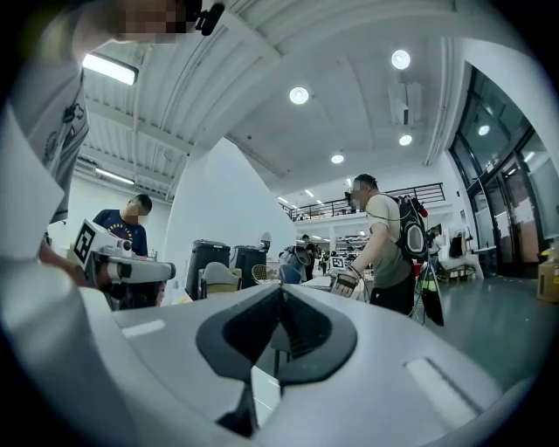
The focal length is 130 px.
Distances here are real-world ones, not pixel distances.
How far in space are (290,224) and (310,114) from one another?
4261mm

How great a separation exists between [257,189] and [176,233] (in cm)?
268.4

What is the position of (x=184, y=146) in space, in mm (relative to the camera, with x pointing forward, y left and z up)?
(1727, 1634, 1219)

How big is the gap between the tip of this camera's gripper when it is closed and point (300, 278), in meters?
1.902

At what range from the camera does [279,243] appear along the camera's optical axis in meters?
4.211

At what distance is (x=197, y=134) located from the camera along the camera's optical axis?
5.351 ft

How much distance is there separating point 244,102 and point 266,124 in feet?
14.530

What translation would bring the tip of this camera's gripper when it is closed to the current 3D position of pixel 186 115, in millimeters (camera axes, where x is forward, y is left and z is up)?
(1175, 1316, 1479)

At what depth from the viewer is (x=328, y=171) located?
6.844 metres

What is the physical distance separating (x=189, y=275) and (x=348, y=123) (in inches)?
260.66

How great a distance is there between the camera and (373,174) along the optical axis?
555.5cm

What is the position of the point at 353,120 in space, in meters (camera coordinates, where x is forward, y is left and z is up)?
(4.013, -2.725, 3.843)

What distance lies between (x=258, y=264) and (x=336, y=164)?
650.3cm

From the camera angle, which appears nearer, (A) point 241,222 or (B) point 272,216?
(A) point 241,222

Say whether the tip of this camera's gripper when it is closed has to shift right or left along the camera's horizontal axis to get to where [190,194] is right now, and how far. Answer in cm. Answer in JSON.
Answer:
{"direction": "left", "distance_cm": 115.9}

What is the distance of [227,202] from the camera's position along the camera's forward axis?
275.9 cm

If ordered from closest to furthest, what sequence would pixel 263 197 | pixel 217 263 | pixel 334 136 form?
1. pixel 217 263
2. pixel 263 197
3. pixel 334 136

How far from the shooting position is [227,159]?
2.905 metres

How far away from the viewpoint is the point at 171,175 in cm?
261.6

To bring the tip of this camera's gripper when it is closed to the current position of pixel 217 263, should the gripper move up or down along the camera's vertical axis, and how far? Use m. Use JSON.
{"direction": "down", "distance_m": 0.520}

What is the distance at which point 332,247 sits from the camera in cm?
575.6

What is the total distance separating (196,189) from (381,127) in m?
6.629

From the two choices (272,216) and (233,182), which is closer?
(233,182)

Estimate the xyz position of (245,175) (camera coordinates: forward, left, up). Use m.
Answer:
(3.380, 0.996, 1.195)

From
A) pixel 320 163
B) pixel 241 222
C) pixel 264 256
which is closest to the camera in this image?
pixel 264 256

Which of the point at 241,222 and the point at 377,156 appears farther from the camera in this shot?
the point at 377,156

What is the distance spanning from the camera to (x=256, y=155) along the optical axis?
6.378 metres
